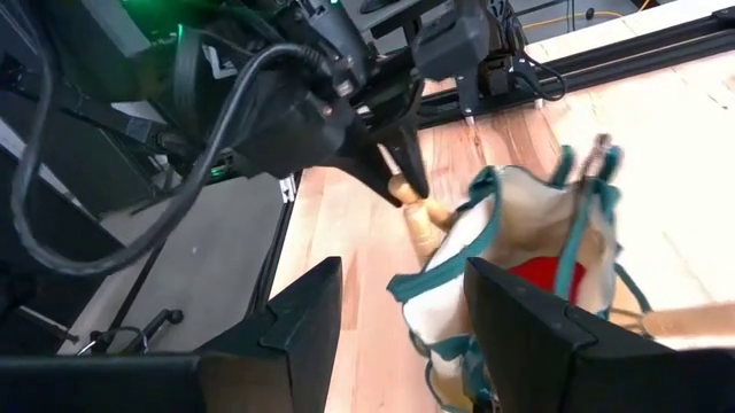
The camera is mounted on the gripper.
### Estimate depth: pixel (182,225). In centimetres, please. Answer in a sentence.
Seen from the camera, pixel (182,225) lies at a depth of 226 centimeters.

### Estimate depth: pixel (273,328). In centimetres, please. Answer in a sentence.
Seen from the camera, pixel (273,328) lies at a depth of 6 centimeters.

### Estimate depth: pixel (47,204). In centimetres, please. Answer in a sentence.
Seen from the camera, pixel (47,204) lies at a depth of 181 centimeters.

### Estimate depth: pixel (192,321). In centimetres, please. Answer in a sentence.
Seen from the camera, pixel (192,321) lies at a depth of 169 centimeters.

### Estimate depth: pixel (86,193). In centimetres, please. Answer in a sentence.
Seen from the camera, pixel (86,193) lies at a depth of 244 centimeters.

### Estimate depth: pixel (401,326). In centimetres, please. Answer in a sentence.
Seen from the camera, pixel (401,326) lies at a depth of 41 centimeters.

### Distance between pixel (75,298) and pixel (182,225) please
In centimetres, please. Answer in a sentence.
The distance from pixel (75,298) to pixel (182,225) is 64 centimeters.

